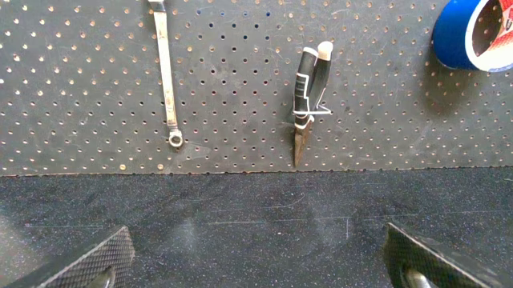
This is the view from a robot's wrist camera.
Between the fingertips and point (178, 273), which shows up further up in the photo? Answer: the fingertips
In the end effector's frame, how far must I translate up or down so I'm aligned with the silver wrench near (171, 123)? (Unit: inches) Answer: 2.1 inches down
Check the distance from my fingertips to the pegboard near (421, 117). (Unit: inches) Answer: 14.4 inches
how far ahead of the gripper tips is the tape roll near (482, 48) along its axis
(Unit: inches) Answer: 11.3 inches
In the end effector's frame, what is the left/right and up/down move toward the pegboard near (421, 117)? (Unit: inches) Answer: 8.7 inches right and 2.1 inches down
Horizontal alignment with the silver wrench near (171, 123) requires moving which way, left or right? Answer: left
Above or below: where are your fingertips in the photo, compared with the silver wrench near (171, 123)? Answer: below
